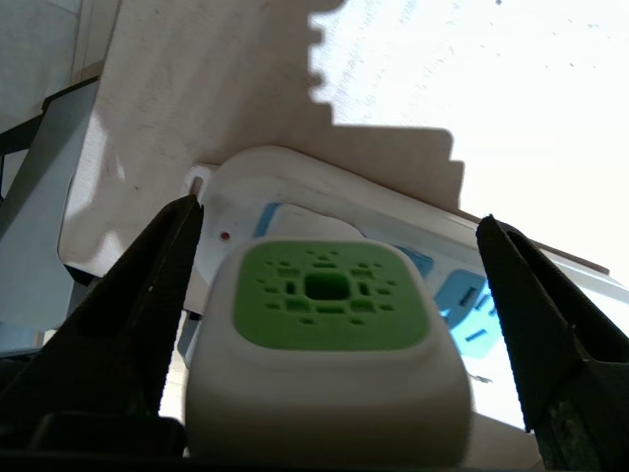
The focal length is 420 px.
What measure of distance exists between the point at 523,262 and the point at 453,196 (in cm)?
4.4

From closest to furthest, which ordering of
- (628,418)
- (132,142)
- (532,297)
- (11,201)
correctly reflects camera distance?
1. (628,418)
2. (532,297)
3. (132,142)
4. (11,201)

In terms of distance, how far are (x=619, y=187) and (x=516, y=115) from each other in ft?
0.142

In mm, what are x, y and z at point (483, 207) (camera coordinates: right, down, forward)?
(57, -10, 145)

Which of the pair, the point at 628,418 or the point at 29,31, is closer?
the point at 628,418

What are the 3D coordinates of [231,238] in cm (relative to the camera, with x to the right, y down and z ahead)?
(-2.7, 0.1, 14.0)

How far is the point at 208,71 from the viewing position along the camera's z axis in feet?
0.419

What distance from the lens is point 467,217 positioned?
147 mm

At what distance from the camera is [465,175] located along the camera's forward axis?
0.460 feet

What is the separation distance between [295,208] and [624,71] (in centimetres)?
10.2

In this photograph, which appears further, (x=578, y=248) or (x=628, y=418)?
(x=578, y=248)

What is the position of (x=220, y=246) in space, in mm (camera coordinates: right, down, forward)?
(-31, 4, 142)

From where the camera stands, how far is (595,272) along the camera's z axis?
150 mm

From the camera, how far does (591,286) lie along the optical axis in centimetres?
14.9

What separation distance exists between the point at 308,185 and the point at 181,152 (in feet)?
0.152

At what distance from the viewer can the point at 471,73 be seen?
12.6 centimetres

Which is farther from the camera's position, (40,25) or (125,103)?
(40,25)

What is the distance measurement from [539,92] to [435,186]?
0.131ft

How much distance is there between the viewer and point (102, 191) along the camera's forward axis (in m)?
0.153

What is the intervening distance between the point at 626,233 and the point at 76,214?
0.194 meters

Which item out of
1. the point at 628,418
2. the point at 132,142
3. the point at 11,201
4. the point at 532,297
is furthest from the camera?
the point at 11,201

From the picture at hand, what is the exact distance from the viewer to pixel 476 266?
0.146m

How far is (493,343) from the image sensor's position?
15.9cm
